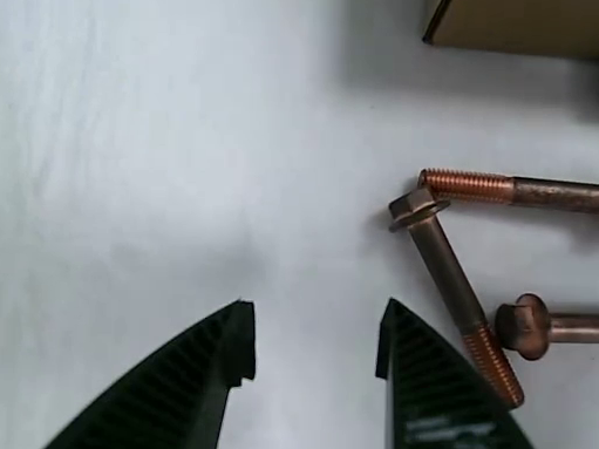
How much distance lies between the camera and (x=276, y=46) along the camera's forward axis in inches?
7.74

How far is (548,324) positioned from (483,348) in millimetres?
20

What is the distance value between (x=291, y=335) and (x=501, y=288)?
7.2 cm

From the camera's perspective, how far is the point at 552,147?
19.0 centimetres

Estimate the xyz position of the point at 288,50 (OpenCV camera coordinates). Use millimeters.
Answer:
(-4, -63, 196)

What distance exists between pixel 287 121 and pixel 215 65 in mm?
34

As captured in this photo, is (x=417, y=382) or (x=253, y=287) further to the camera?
(x=253, y=287)

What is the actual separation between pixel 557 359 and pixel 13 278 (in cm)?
18.3

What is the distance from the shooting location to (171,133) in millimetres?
189

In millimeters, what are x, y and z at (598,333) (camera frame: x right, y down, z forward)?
(92, 34, 166)

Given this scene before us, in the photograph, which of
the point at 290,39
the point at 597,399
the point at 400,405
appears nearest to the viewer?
the point at 400,405

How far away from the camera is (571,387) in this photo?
17.3cm

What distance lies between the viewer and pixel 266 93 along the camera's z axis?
0.19 meters

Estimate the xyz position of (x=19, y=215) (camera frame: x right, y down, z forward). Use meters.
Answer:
(-0.097, -0.003, 0.181)

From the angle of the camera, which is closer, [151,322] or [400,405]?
[400,405]

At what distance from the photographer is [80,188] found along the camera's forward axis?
7.23 inches

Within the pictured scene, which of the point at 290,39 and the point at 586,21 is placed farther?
the point at 290,39

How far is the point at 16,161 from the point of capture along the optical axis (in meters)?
0.18

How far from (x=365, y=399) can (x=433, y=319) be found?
3.4 cm

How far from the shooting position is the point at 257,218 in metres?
0.18

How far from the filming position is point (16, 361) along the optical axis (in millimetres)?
171

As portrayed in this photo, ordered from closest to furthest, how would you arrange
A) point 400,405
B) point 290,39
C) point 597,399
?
1. point 400,405
2. point 597,399
3. point 290,39

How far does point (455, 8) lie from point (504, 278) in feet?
0.29
